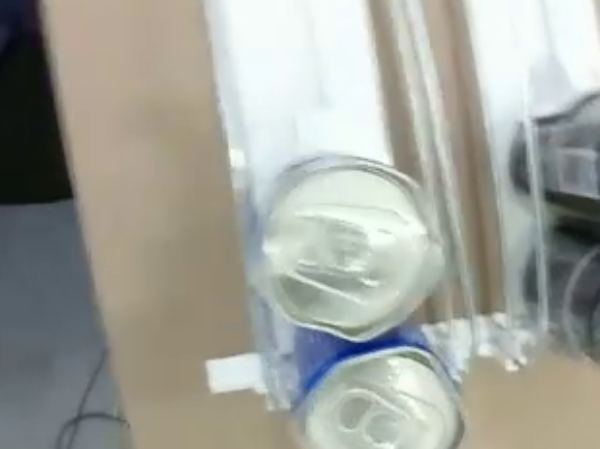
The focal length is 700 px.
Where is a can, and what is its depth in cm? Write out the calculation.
Position in the image: (353, 252)
Opposite edges: (262, 248), (442, 248)
Apparent span = 442 - 262 = 180 px
Physical span ≈ 5.2 cm
Distance = focal length × physical span / apparent span = 700 × 5.2 / 180 = 20.2 cm
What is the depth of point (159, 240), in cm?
34.0
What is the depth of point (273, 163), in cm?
32.1
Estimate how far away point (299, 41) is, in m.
0.309
